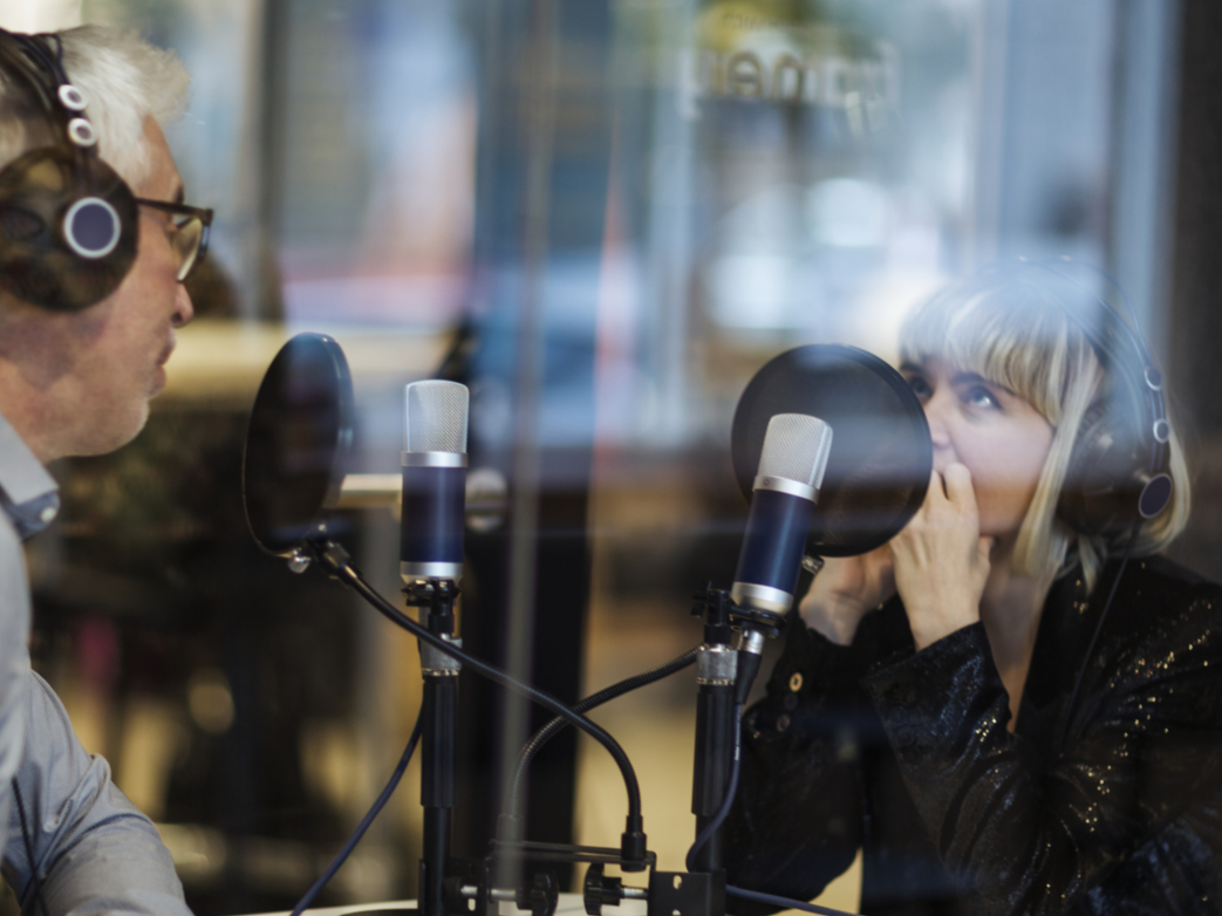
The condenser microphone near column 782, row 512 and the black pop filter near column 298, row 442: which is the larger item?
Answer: the black pop filter
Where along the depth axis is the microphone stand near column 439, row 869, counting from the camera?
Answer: 7.1 feet
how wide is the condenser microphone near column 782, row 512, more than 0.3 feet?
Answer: no
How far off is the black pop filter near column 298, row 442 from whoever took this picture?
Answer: 7.1 feet
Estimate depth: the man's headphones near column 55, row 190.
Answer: 6.3 feet
